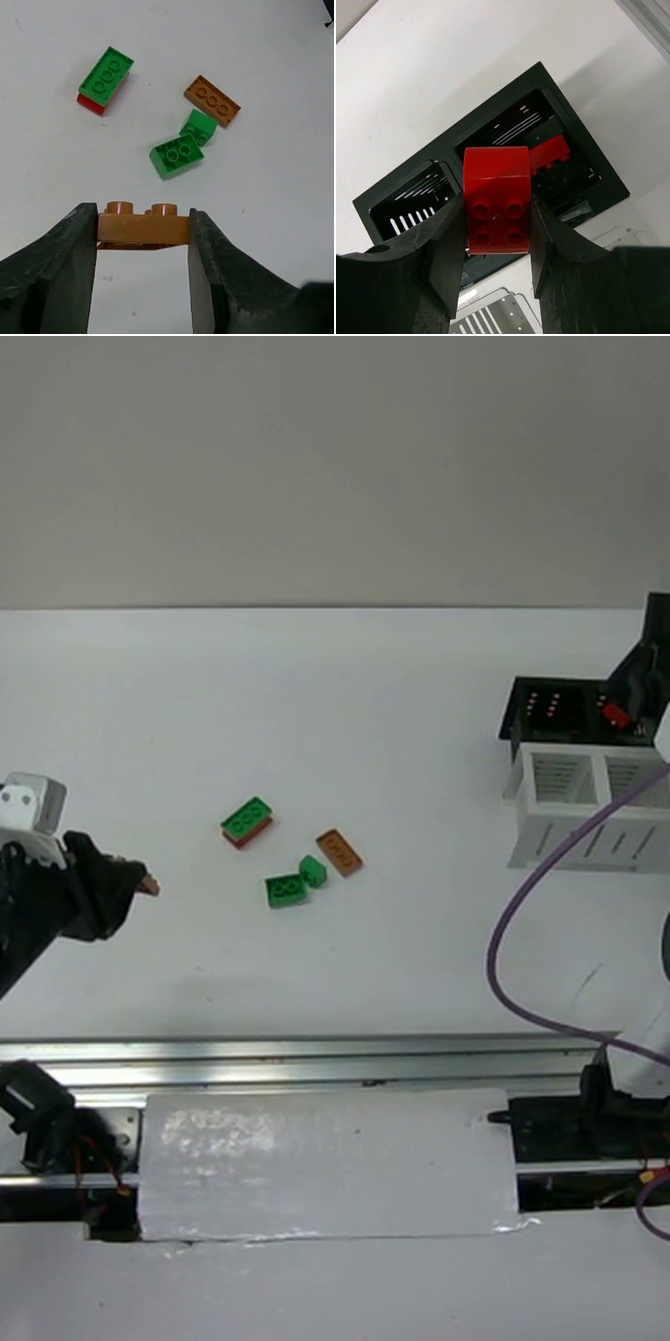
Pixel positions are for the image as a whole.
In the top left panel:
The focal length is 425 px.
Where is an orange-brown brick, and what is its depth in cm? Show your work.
Position in the image: (212, 99)
Opposite edges: (191, 84), (232, 118)
Apparent span = √((232 - 191)² + (118 - 84)²) = 53 px
Actual span ≈ 6.3 cm
Depth = focal length · actual span / apparent span = 425 · 6.3 / 53 = 50.5 cm
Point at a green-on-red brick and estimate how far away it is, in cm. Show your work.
Position in the image: (104, 81)
Opposite edges: (85, 108), (121, 53)
Apparent span = √((121 - 85)² + (108 - 53)²) = 66 px
Actual span ≈ 7.2 cm
Depth = focal length · actual span / apparent span = 425 · 7.2 / 66 = 46.4 cm
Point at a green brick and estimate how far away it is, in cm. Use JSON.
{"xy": [182, 147], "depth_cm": 44.8}
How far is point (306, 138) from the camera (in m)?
0.524
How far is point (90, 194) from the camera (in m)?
0.423
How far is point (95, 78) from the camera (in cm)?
44.1
